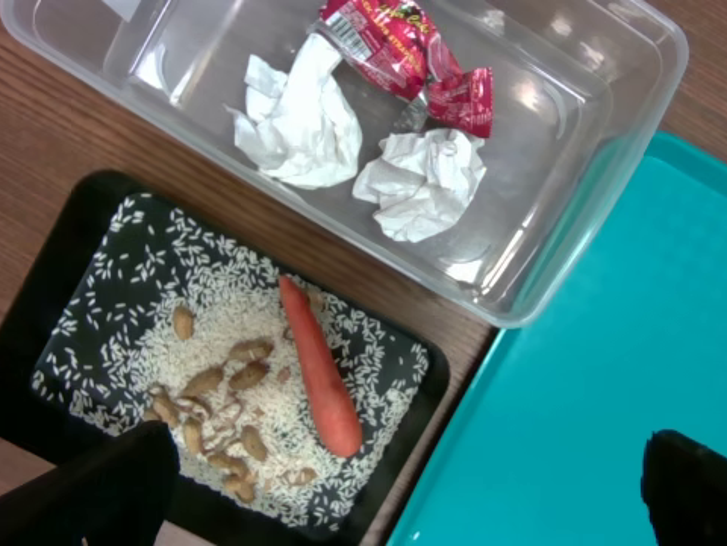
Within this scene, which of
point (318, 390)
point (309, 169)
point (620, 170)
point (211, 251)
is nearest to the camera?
point (620, 170)

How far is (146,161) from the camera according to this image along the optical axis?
1.191ft

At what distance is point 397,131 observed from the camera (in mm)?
326

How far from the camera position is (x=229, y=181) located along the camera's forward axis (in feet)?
1.181

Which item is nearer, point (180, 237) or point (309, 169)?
point (309, 169)

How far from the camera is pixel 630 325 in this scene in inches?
13.62

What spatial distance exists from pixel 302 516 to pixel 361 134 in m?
0.276

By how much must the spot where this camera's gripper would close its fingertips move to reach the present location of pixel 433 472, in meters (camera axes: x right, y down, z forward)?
(0.043, 0.111, 0.259)

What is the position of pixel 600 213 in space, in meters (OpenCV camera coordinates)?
(0.123, -0.031, 0.243)

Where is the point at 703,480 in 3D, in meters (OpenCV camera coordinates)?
(0.054, 0.033, 0.072)

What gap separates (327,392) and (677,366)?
25.9cm

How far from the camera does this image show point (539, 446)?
13.92 inches

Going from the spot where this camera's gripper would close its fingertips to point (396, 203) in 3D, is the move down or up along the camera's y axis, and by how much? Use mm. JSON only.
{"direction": "up", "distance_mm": 79}

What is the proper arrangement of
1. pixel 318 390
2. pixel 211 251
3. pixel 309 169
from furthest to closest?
pixel 211 251 > pixel 318 390 > pixel 309 169

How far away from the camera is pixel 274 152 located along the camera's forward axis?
29.7 cm

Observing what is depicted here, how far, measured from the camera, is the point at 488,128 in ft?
0.998

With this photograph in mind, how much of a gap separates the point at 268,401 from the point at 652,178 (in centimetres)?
32.2

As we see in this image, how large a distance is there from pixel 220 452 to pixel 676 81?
368mm

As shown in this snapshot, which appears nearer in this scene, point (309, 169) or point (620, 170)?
point (620, 170)

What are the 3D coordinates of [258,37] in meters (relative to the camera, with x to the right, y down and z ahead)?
(-0.073, -0.165, 0.353)

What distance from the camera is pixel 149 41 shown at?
13.80 inches

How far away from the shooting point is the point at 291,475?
361 mm

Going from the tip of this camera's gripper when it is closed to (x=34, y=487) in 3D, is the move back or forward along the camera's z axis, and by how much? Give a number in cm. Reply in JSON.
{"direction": "back", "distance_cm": 2.4}

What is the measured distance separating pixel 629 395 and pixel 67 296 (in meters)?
0.411

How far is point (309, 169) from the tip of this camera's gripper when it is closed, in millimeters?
239

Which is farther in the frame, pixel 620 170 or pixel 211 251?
pixel 211 251

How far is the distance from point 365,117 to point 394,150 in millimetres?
55
